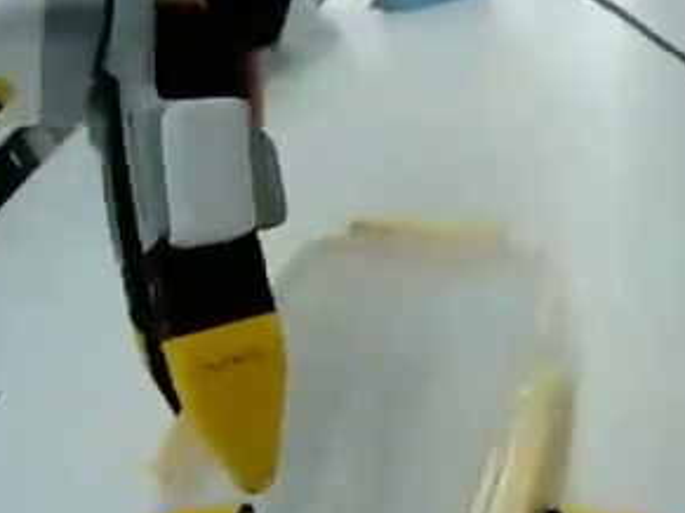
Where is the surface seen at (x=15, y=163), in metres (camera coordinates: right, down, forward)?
(-2.322, -0.674, 2.937)

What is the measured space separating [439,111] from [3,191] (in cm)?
338.3

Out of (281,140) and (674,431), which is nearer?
(674,431)

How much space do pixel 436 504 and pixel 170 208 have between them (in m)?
0.149

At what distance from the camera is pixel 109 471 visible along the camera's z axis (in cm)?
25.4

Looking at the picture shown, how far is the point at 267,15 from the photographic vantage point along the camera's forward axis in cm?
13.8

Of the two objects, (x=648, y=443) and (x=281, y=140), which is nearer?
(x=648, y=443)

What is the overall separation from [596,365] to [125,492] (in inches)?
9.86

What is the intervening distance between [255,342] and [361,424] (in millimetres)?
123

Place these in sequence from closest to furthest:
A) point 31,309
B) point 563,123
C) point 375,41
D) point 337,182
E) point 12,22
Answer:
point 12,22, point 563,123, point 337,182, point 31,309, point 375,41

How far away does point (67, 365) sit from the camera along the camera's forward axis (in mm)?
352

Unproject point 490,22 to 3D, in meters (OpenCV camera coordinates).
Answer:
(0.164, -0.274, 0.516)

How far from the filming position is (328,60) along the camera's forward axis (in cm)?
60.5

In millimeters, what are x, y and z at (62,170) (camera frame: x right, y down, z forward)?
(-528, -164, 823)

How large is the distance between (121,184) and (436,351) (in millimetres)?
156

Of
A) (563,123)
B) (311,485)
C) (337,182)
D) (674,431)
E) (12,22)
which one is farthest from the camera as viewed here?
(337,182)

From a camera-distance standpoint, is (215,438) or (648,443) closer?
(215,438)

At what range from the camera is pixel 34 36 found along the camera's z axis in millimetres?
96

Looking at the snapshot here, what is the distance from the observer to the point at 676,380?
16.6 cm

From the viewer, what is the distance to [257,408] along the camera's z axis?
112 millimetres

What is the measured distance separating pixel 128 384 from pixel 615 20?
55.2cm

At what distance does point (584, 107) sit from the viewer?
0.326 m

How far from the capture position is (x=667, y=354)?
17.6cm
